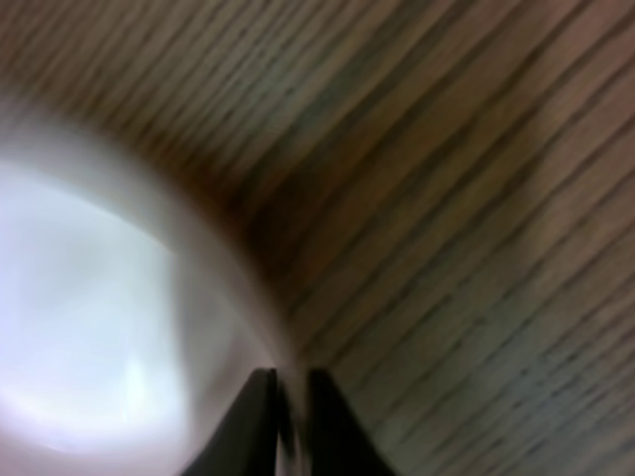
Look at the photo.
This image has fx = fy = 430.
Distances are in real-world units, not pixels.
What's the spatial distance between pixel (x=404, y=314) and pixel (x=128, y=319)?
3 inches.

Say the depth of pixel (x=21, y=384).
5 inches.

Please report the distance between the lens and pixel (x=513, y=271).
5 inches.

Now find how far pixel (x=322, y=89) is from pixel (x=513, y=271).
3 inches.

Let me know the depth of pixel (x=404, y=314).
5 inches.

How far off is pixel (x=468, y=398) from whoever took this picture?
5 inches.

